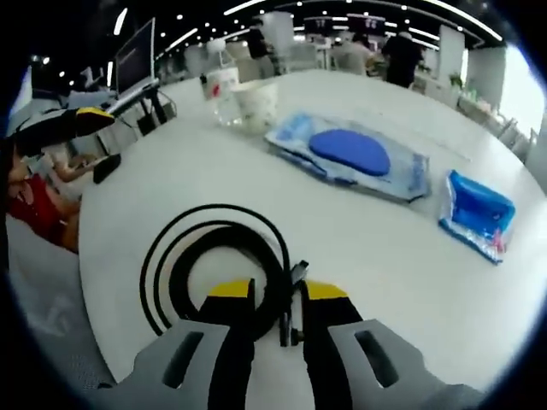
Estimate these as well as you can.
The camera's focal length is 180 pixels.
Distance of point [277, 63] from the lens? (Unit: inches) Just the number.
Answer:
94.7
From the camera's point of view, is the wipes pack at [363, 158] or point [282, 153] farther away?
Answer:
point [282, 153]
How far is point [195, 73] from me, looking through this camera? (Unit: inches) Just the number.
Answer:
132.8
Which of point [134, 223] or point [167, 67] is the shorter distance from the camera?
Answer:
point [134, 223]
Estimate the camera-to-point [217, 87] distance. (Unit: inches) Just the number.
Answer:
10.2
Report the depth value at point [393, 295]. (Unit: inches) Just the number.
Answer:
4.0
